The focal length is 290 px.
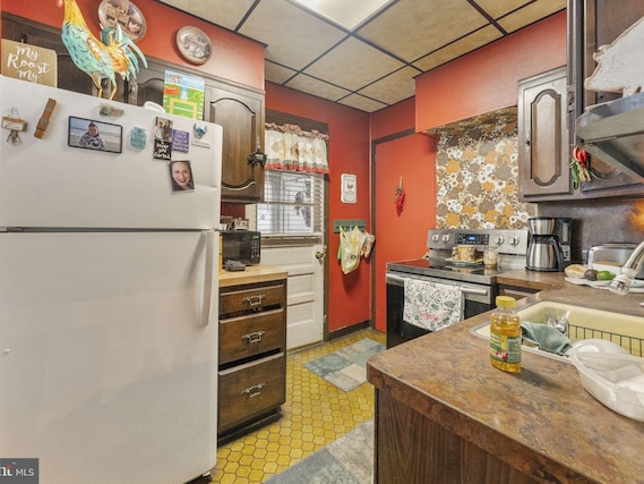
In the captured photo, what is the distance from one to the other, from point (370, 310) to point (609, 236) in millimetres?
2256

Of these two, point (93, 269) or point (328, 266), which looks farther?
point (328, 266)

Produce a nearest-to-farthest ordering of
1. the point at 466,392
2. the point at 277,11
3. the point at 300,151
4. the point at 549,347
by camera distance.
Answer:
the point at 466,392 < the point at 549,347 < the point at 277,11 < the point at 300,151

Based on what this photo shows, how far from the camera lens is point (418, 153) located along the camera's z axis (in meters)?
2.99

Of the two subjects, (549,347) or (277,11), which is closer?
(549,347)

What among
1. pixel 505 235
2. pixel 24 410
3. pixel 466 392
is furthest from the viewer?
pixel 505 235

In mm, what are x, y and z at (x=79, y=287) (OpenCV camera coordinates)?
(-874, 164, 1055)

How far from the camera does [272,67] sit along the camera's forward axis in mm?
2476

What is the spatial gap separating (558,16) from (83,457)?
3.31 m

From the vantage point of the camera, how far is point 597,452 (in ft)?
1.25

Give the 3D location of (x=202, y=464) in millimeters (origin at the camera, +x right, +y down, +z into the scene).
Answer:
(-550, 1017, 1340)

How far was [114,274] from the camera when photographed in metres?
1.12

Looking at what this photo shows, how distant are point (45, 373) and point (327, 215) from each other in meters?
2.47

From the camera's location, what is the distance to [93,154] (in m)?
1.08

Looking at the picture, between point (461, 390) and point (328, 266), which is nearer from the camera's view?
point (461, 390)

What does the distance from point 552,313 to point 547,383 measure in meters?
0.66

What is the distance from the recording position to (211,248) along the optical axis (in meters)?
1.34

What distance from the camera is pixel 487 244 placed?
2.29 metres

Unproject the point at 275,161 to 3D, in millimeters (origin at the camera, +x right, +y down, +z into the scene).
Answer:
(-433, -750, 2730)

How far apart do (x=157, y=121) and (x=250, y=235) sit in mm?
980

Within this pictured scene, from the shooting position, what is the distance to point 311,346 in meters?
3.04

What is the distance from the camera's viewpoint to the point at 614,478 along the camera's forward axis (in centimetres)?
34

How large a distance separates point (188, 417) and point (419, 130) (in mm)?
2639
